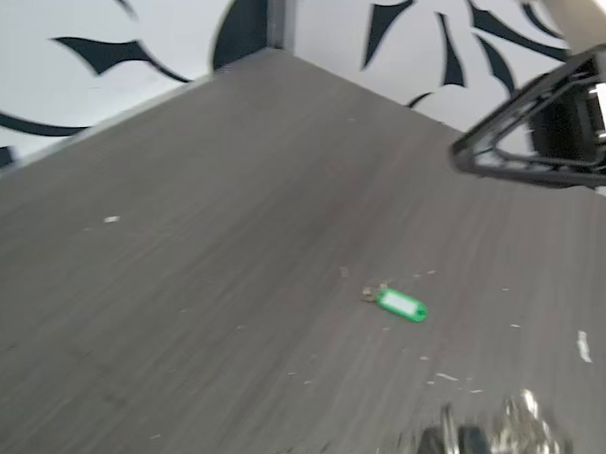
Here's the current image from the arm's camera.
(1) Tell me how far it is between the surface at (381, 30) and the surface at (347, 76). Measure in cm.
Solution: 11
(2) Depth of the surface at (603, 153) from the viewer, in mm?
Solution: 193
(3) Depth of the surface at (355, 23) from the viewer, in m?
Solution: 0.73
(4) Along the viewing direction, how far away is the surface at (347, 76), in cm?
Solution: 79
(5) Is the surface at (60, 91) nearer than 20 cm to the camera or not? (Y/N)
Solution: N
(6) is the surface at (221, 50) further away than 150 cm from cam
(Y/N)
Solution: N
